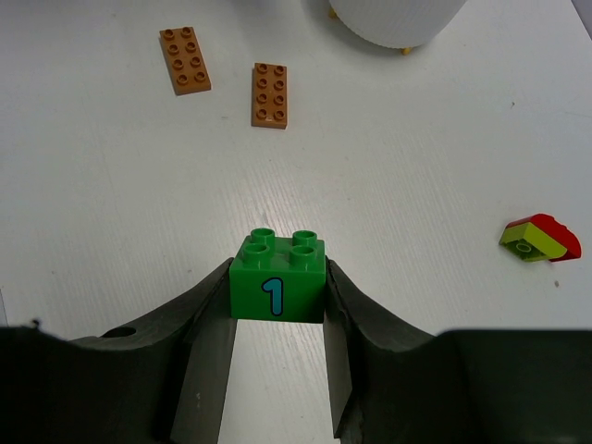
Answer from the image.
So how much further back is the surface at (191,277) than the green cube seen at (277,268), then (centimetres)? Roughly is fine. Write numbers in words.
eighteen centimetres
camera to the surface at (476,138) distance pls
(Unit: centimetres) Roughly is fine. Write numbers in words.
thirty-nine centimetres
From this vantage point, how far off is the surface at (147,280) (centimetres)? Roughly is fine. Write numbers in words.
twenty-nine centimetres
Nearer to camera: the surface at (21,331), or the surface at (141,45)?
the surface at (21,331)
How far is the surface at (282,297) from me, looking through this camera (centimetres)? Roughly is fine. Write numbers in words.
twelve centimetres
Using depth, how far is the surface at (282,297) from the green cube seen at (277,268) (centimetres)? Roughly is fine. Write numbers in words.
one centimetre
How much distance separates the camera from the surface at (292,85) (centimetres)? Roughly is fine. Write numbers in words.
thirty-six centimetres
